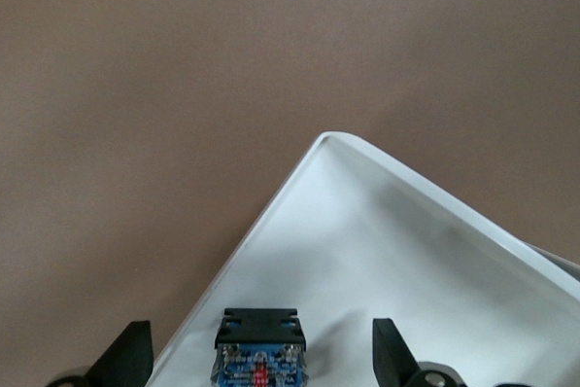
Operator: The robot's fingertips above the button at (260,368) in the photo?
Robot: yes
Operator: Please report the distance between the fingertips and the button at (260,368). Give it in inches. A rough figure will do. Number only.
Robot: 1
